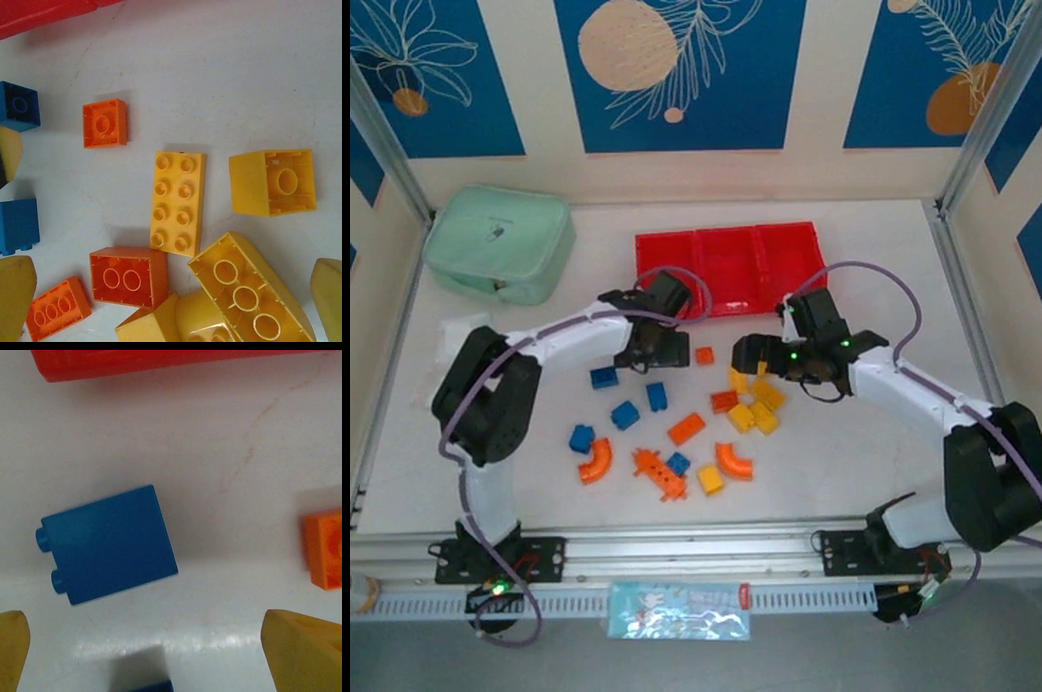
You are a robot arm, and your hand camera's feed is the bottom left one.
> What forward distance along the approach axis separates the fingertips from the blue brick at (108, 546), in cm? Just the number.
1.0
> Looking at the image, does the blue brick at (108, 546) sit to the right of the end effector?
no
